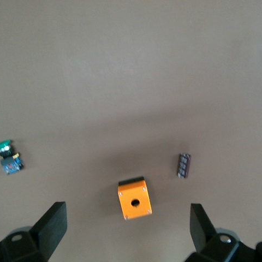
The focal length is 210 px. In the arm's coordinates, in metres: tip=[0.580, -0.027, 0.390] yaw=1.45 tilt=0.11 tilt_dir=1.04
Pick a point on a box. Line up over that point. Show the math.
Box: pixel (134, 201)
Where the gripper would land: (123, 131)
Offset right in the image ≈ 0.021 m
Offset up in the image ≈ -0.175 m
Image right, in the arm's axes = (cos(yaw), sin(yaw)) = (cos(1.45), sin(1.45)) = (0.121, 0.993)
Image up, in the arm's axes = (-sin(yaw), cos(yaw)) = (-0.993, 0.121)
Move = offset right × image right + offset up × image up = 0.021 × (0.121, 0.993) + (-0.175) × (-0.993, 0.121) = (0.176, 0.000) m
Goal = tip + move = (0.580, -0.027) + (0.176, 0.000) = (0.756, -0.027) m
Length of the move = √(0.176² + 0.000²) = 0.176 m
Lined up to begin with (within 0.02 m)? 0.176 ≥ 0.02, so no
